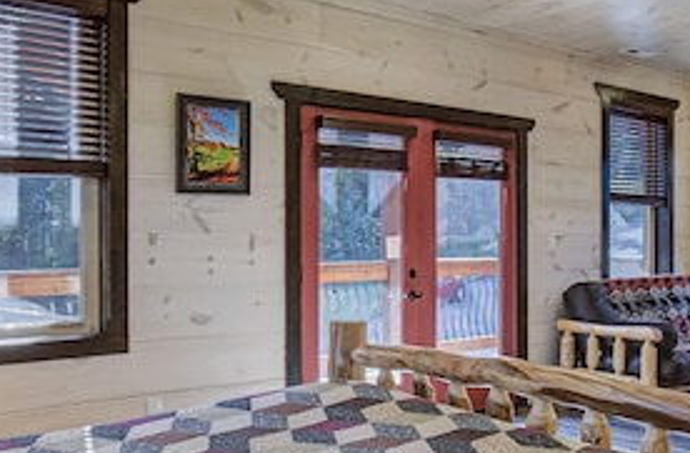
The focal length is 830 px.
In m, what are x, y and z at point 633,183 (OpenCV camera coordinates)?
(2.31, -0.33, 6.63)

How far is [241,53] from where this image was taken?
174 inches

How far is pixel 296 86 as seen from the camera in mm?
4603

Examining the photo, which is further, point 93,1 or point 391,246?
point 391,246

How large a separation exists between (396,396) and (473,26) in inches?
139

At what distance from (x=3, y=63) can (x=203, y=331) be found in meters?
1.48

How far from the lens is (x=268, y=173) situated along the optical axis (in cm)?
449

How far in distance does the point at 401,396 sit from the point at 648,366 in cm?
335

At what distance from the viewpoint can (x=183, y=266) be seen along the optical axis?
4.13 meters

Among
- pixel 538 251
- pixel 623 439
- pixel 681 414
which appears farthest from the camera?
pixel 538 251

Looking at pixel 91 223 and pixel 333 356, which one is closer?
pixel 333 356

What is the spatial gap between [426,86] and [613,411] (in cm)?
349

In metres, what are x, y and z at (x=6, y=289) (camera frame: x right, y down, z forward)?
(-1.48, 0.29, 3.73)

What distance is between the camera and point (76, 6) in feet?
12.8

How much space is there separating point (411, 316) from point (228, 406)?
277 centimetres

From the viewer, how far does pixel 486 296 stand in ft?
18.5

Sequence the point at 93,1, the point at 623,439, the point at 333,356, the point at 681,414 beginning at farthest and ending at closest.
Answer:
the point at 623,439
the point at 93,1
the point at 333,356
the point at 681,414

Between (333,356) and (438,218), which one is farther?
(438,218)

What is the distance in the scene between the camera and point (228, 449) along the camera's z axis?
203 centimetres

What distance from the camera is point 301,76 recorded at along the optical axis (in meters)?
4.66

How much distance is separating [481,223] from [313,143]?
1488 millimetres

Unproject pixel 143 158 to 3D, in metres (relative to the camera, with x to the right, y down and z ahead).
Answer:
(-0.93, -0.30, 4.02)

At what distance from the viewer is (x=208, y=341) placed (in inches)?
165
